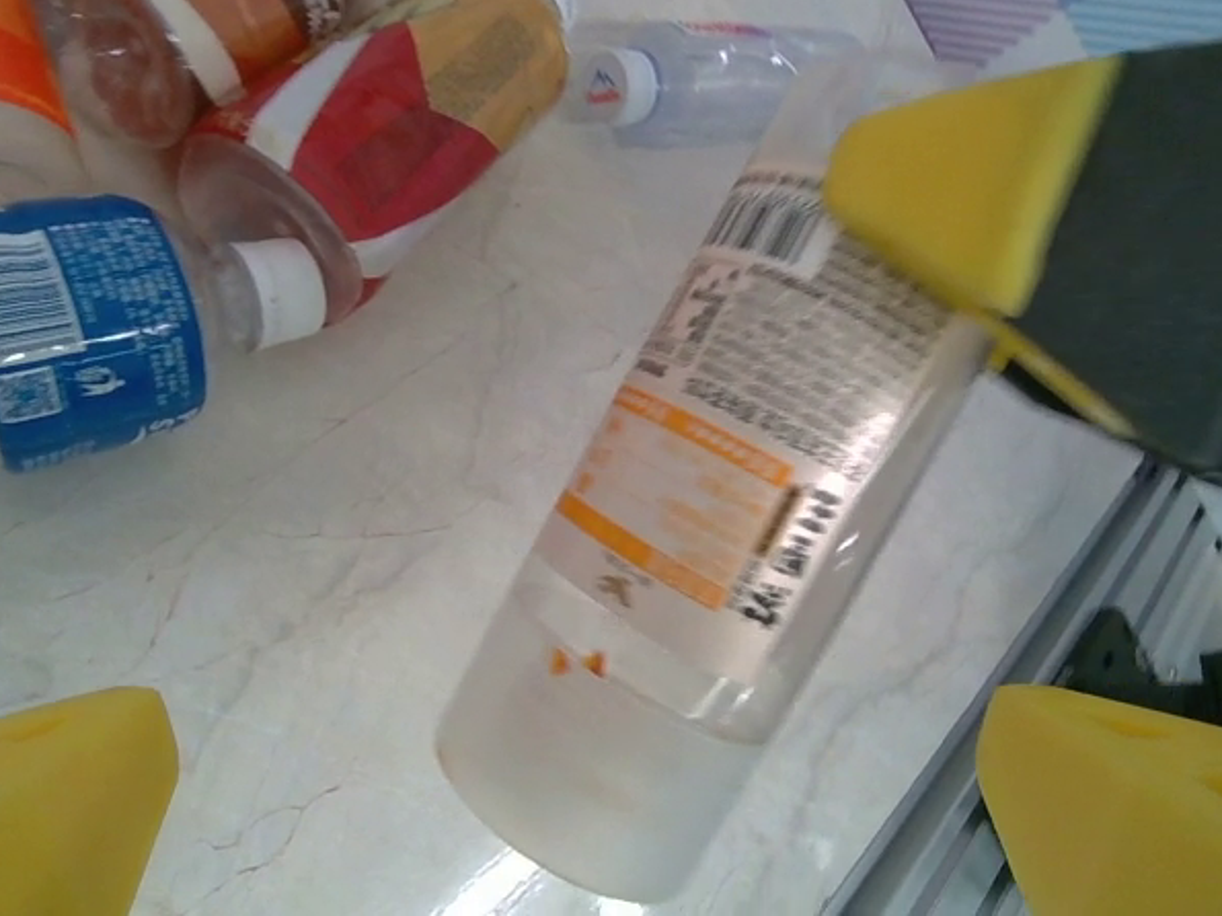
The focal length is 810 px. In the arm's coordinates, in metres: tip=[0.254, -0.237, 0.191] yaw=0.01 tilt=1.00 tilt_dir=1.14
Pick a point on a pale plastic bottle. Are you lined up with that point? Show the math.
Pale plastic bottle: pixel (619, 701)
Spot straight below the gripper: (240, 760)
Gap right in the picture ≈ 0.024 m
Gap up in the picture ≈ 0.007 m
Picture right, in the arm's axes = (cos(yaw), sin(yaw)) = (cos(0.01), sin(0.01)) = (1.000, 0.010)
Picture up, in the arm's axes = (-sin(yaw), cos(yaw)) = (-0.010, 1.000)
Move = gap right × picture right + gap up × picture up = 0.024 × (1.000, 0.010) + 0.007 × (-0.010, 1.000) = (0.024, 0.007) m
Target = tip + move = (0.254, -0.237) + (0.024, 0.007) = (0.278, -0.230) m
Length of the move = √(0.024² + 0.007²) = 0.025 m
Lined up (within 0.02 m)? 0.025 ≥ 0.02, so no
